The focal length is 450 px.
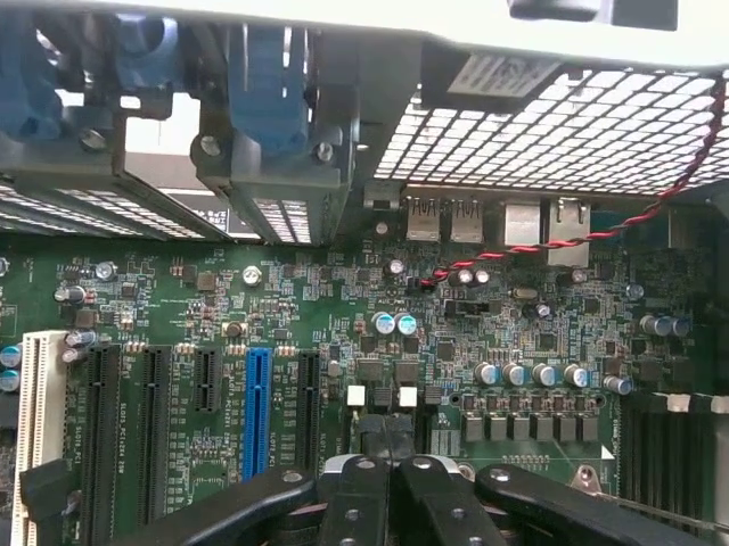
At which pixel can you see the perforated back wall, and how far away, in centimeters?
[548, 124], 10.3 centimeters

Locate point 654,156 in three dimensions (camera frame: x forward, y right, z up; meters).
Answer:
(0.123, 0.081, 0.034)

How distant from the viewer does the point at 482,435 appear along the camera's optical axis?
0.631 ft

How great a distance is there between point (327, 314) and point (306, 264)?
0.90 inches

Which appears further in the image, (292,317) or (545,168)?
(292,317)

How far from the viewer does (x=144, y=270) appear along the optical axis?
18.4 cm

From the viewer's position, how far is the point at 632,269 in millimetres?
205

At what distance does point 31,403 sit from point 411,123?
0.556ft

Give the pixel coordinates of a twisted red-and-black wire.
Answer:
(644, 216)

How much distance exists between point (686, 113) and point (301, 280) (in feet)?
0.458

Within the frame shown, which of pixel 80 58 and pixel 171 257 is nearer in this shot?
pixel 80 58

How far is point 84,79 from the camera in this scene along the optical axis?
7.7 cm

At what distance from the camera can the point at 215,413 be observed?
0.185m

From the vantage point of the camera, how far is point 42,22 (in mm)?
67

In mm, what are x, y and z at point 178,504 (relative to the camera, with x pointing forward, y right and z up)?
(182, -76, -93)

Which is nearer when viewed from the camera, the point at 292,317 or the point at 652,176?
the point at 652,176

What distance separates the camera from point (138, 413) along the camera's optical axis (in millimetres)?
181

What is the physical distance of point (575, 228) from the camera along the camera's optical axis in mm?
172

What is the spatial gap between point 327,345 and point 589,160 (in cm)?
11.9
